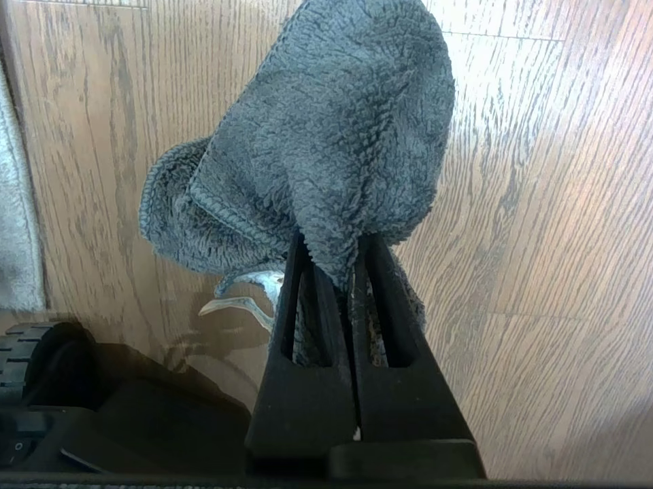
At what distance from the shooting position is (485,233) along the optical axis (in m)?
0.48

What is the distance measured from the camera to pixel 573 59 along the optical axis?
0.41 meters

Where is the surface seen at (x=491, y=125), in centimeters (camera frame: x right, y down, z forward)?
(15.9, -11.6, 43.4)

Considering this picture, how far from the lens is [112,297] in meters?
0.51

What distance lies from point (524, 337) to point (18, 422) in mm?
534

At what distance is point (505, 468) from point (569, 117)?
48.2 centimetres

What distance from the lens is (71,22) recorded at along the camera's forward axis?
15.27 inches

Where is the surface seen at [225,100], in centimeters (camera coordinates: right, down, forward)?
(-9.9, -14.0, 41.9)

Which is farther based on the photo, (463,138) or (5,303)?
(5,303)

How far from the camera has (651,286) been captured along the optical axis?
514mm

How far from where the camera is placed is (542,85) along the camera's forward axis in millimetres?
421

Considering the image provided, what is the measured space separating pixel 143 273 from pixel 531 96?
1.462 feet

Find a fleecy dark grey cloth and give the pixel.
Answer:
[325, 143]

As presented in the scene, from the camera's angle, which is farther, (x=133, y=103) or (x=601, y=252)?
(x=601, y=252)

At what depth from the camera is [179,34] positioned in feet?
1.29

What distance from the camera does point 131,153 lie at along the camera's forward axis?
0.44 metres

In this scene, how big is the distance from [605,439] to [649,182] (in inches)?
14.17

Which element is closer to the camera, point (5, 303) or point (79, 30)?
point (79, 30)
